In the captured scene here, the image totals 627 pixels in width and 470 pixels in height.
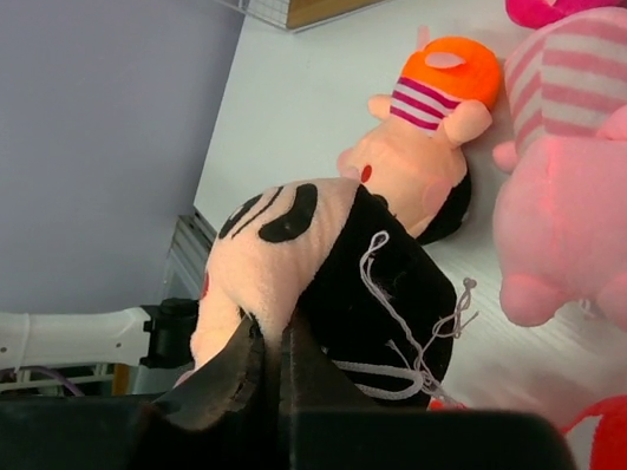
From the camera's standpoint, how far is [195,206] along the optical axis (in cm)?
83.3

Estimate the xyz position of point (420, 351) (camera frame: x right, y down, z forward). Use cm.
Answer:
(3.7, 4.0, 16.0)

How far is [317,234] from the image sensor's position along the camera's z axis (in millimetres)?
140

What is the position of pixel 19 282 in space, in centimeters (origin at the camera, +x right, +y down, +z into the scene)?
(-50.1, 8.1, 76.7)

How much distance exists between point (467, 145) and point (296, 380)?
1.210 feet

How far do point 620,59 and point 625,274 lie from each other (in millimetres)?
122

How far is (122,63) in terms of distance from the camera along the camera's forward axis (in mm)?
707

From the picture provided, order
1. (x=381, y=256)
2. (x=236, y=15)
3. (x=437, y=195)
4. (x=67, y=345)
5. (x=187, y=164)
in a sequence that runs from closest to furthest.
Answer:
(x=381, y=256) → (x=437, y=195) → (x=67, y=345) → (x=236, y=15) → (x=187, y=164)

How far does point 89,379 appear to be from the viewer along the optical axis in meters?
2.596

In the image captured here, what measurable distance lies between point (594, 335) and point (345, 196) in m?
0.262

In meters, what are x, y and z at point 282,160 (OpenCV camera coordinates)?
(-0.042, -0.100, 0.629)

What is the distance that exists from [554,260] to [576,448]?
103mm

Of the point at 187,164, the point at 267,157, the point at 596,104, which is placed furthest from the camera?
the point at 187,164

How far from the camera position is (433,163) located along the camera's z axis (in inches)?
14.00

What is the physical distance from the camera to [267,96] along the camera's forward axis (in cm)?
66.9

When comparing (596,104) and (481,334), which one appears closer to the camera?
(596,104)

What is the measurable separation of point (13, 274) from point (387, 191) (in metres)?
0.692

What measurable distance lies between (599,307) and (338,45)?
406 millimetres

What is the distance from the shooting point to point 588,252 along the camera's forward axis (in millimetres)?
262

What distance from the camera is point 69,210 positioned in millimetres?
761

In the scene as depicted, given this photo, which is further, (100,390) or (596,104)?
(100,390)

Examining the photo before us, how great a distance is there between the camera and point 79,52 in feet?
2.199

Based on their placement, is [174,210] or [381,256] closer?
[381,256]
